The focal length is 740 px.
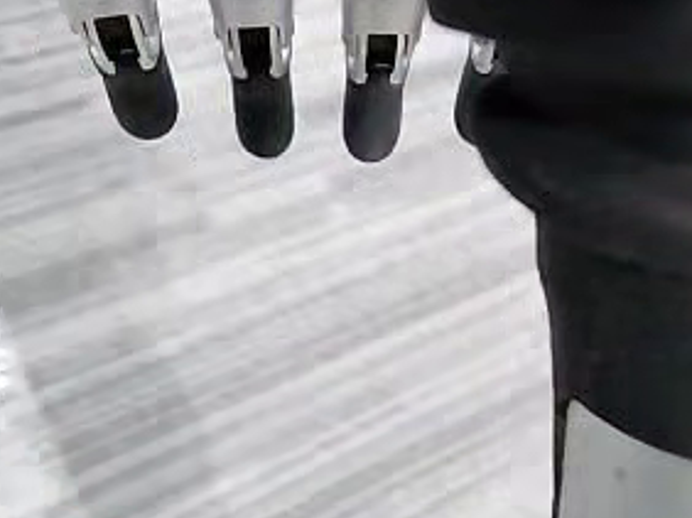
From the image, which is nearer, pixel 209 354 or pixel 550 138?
pixel 550 138

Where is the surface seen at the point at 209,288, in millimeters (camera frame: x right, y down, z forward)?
(-100, 22, 541)

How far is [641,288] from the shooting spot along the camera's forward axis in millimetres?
69

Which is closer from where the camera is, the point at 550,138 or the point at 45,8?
the point at 550,138

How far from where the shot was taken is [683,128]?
0.192 feet

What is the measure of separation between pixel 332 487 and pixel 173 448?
0.12 metres

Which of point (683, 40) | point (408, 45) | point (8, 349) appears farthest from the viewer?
point (8, 349)

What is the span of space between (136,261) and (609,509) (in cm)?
48.8

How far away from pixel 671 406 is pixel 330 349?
48.6cm

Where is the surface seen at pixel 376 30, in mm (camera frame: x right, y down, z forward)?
(7, -50, 169)

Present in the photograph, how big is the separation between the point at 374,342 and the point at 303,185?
133 mm

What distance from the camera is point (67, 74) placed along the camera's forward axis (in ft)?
1.81

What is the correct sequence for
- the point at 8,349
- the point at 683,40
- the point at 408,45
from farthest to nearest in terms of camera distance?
1. the point at 8,349
2. the point at 408,45
3. the point at 683,40

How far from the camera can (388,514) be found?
1.758ft

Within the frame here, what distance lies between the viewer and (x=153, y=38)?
16.0 centimetres

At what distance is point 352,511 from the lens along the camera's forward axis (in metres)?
0.53

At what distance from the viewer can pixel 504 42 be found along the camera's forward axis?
2.58 inches

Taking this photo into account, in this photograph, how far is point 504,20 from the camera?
6.4 cm

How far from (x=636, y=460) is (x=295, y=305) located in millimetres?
483

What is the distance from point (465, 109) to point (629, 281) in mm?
117

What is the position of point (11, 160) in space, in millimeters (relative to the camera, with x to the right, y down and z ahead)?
(-237, -68, 530)

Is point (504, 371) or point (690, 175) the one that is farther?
point (504, 371)

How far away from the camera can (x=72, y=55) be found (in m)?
0.56
